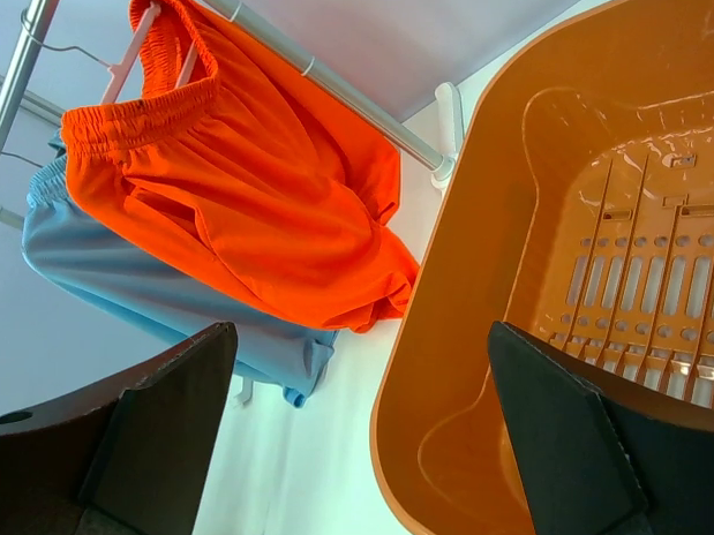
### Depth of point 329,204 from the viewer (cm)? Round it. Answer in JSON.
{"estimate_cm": 63}

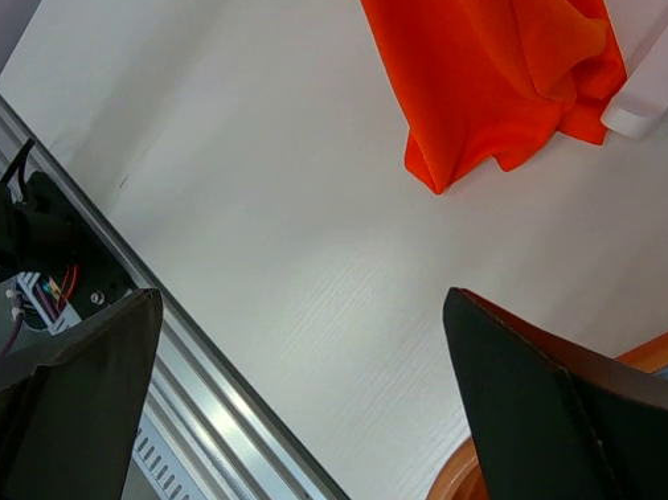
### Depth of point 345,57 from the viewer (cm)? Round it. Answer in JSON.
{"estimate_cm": 43}

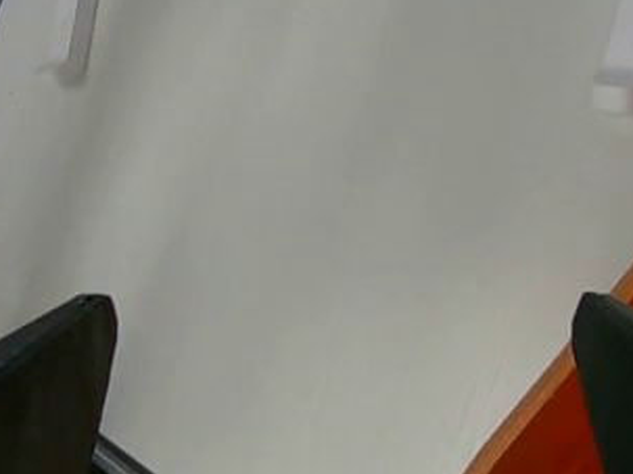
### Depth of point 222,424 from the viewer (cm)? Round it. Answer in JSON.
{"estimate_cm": 55}

